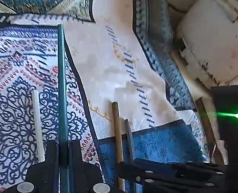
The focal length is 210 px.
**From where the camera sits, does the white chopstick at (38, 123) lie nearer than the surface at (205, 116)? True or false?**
true

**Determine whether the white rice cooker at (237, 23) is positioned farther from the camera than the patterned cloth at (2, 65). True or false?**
true

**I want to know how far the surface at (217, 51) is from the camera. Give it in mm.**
Close to 396mm.

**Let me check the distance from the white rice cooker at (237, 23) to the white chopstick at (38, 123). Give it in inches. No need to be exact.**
They're about 15in apart.

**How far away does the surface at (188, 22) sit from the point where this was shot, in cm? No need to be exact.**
Approximately 46cm.

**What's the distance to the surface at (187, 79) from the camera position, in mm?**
It's roughly 451mm from the lens.

